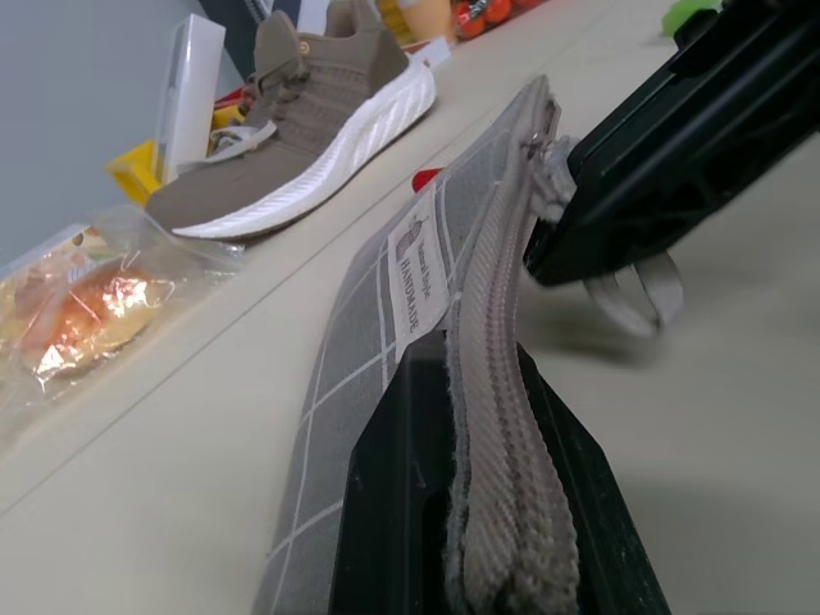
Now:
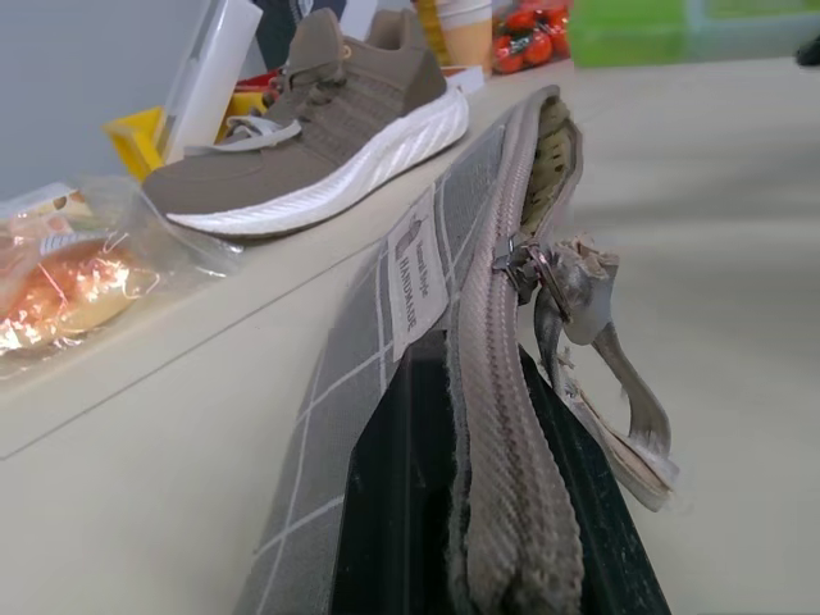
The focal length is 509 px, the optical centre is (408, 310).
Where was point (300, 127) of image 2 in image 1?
[275, 126]
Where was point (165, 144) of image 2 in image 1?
[162, 170]
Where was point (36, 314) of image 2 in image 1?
[75, 336]
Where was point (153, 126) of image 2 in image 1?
[148, 158]
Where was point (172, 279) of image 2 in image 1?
[186, 285]
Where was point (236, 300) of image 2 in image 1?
[245, 291]
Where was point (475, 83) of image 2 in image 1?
[441, 55]
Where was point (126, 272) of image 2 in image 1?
[144, 285]
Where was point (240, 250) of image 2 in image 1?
[242, 248]
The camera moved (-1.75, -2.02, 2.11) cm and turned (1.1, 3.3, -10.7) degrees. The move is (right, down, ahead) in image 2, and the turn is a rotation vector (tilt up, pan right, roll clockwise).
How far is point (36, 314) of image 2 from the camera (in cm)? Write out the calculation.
Match in image 1: (75, 336)
Lens distortion: small
Without the rotation = (75, 336) rotated by (-1.1, -3.3, 10.7) degrees = (32, 279)
Disparity in y = 279 − 314 = -35 px
Pixels from centre = 279 − 310 = -31 px
Depth = (focal length × move down − pixels from centre × move ahead) ÷ disparity = (509 × (-2.02) − (-31) × 2.11) ÷ (-35) = (-1028.18 − (-65.41)) ÷ (-35) = -962.77 ÷ (-35) = 27.5 cm
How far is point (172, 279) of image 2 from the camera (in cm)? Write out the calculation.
Match in image 1: (186, 285)
Lens distortion: small
Without the rotation = (186, 285) rotated by (-1.1, -3.3, 10.7) degrees = (159, 250)
Disparity in y = 250 − 279 = -29 px
Pixels from centre = 250 − 310 = -60 px
Depth = (focal length × move down − pixels from centre × move ahead) ÷ disparity = (509 × (-2.02) − (-60) × 2.11) ÷ (-29) = (-1028.18 − (-126.6)) ÷ (-29) = -901.58 ÷ (-29) = 31.1 cm
